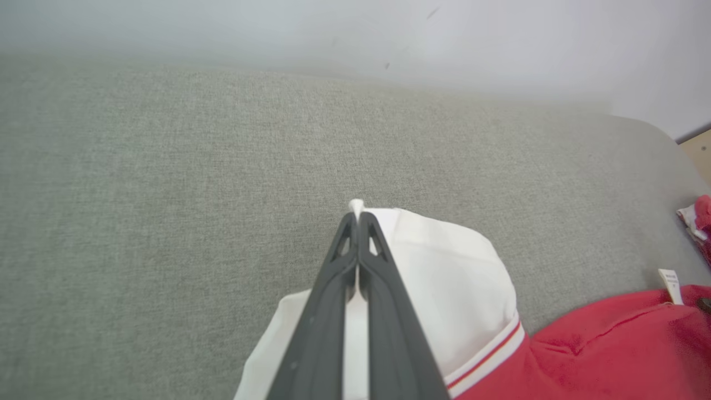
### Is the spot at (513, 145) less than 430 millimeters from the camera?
Yes

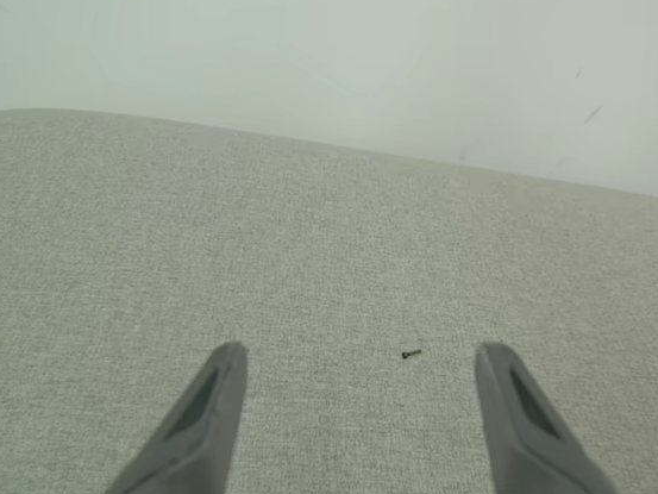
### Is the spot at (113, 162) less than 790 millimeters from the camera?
Yes

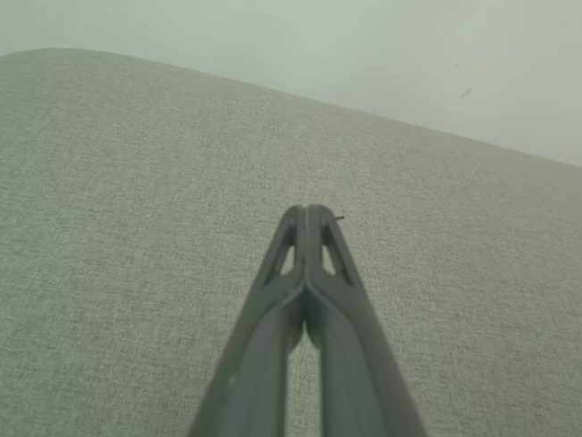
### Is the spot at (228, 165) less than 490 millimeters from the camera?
Yes

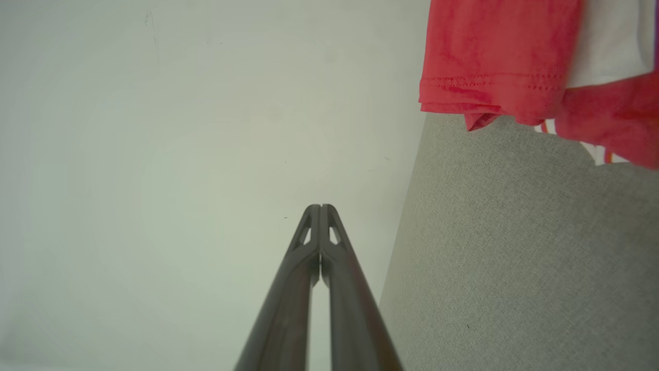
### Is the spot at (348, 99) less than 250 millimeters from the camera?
No

